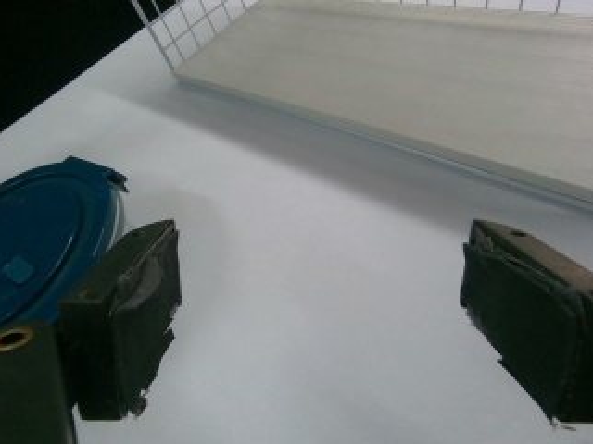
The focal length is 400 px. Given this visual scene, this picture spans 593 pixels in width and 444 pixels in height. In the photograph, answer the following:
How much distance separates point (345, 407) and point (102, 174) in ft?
0.632

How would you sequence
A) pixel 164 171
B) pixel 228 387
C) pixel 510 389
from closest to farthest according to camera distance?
pixel 510 389, pixel 228 387, pixel 164 171

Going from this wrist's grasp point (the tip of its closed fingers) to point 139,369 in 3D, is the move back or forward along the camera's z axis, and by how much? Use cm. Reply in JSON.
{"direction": "back", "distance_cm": 3.7}

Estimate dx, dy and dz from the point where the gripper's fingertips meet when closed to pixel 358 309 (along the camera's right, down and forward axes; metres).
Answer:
(0.027, 0.039, 0.105)

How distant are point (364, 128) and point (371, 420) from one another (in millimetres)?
187

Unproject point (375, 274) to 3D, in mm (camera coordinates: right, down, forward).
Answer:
(44, 30, 227)

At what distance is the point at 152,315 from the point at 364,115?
239 mm

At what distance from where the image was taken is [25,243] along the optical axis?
223 millimetres

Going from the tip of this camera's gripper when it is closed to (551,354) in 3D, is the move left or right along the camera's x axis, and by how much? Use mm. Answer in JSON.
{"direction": "right", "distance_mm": 40}

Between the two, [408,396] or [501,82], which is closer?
[408,396]

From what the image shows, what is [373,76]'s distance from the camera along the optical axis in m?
0.310

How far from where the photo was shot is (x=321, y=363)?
20.6 centimetres

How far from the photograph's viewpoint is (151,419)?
213 millimetres

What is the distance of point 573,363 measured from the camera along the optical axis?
6.9 centimetres

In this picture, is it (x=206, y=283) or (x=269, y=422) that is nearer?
(x=269, y=422)

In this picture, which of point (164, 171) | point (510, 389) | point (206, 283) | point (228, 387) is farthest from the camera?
point (164, 171)

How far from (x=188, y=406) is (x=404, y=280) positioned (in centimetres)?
13.5

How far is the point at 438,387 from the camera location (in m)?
0.184

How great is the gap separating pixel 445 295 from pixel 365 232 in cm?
6.0

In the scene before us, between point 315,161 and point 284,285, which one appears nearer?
point 284,285

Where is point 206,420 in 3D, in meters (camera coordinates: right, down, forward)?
(-0.046, 0.103, 0.205)

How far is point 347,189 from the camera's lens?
0.270 metres

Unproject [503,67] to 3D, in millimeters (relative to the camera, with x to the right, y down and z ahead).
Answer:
(140, -105, 276)

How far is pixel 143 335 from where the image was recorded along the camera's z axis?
0.254 ft

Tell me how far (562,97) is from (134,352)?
10.87 inches

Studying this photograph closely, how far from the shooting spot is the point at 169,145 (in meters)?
0.361

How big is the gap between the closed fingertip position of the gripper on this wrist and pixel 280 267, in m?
0.138
